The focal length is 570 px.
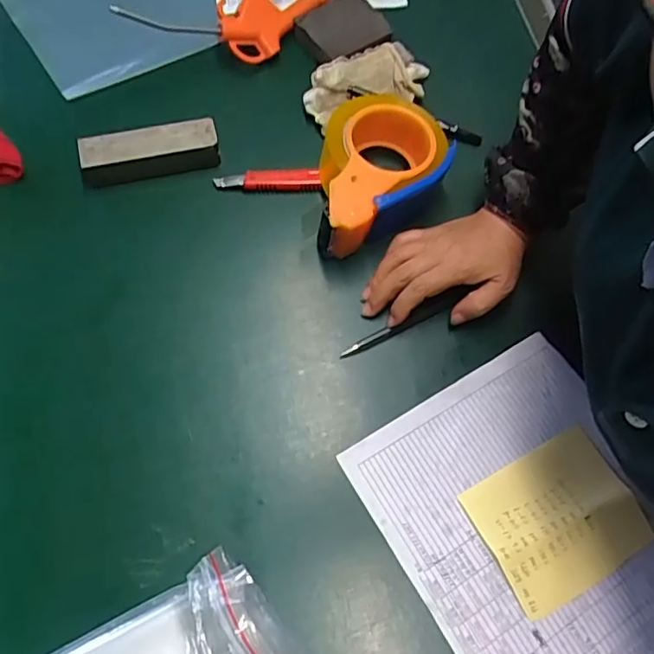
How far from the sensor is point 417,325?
491mm

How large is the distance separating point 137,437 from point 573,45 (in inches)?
16.58

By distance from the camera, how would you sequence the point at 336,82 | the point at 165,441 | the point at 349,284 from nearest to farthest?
the point at 165,441 → the point at 349,284 → the point at 336,82

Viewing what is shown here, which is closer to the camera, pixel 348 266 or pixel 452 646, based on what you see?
pixel 452 646

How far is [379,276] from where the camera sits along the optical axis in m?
0.477

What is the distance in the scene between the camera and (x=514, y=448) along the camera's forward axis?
0.453 m

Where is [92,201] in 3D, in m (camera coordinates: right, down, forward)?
(-0.215, -0.115, 0.521)

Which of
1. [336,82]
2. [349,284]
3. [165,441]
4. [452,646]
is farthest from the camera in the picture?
[336,82]

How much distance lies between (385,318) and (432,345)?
0.156ft

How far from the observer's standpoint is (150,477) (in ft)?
1.403

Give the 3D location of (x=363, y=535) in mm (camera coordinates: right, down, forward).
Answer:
(27, 155, 420)

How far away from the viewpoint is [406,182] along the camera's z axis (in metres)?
0.478

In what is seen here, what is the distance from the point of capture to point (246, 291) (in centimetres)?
50.0

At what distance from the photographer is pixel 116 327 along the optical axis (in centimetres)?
48.5

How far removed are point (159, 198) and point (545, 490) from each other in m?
0.416

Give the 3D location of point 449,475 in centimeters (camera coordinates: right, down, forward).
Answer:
(9.5, 11.5, 44.2)

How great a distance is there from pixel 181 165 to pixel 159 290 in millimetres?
122

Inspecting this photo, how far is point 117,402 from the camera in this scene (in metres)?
0.455

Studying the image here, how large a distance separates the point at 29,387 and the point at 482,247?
15.12 inches

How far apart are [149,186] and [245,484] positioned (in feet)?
0.948

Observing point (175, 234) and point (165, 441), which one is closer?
point (165, 441)

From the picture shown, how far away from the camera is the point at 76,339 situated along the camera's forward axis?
18.77 inches

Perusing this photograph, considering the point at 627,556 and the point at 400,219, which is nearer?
the point at 627,556
